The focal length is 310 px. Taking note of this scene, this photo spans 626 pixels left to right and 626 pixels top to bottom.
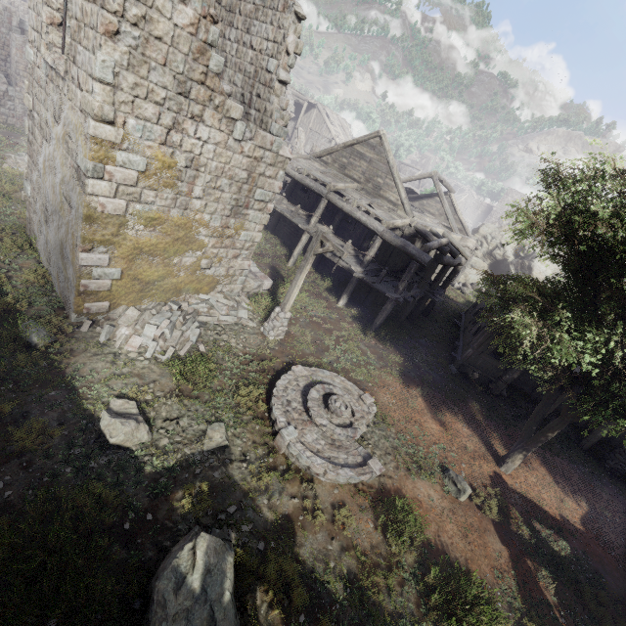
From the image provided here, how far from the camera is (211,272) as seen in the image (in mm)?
12062

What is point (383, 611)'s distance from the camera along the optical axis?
6.52 metres

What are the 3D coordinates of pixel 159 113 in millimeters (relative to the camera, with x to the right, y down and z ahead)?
(-3767, -4899, 7703)

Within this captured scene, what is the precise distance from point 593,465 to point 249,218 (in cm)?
1868

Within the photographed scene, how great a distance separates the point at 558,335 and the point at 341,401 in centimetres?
613

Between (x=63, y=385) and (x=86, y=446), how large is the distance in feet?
6.25

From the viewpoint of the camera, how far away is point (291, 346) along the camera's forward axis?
12906 millimetres

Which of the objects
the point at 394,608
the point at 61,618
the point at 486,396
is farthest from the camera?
the point at 486,396

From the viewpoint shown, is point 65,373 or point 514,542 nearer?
point 65,373

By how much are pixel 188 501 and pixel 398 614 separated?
16.5ft

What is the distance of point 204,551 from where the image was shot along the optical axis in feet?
17.7

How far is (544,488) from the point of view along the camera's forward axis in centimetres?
1167

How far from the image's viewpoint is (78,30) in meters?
6.90

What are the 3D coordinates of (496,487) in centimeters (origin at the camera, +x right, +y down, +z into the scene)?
(629, 599, 1074)

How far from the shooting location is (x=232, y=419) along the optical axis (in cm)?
888

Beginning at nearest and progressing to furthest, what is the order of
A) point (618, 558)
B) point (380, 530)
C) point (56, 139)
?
1. point (380, 530)
2. point (56, 139)
3. point (618, 558)

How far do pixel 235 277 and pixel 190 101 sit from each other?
6.44 meters

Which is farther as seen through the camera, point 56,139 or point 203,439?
point 56,139

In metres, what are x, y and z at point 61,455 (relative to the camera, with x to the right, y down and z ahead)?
(-5.23, 2.96, 6.50)

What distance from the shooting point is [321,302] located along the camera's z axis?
1738 centimetres

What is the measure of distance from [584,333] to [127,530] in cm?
1176

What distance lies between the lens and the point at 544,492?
37.8 feet

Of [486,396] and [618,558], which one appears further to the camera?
[486,396]
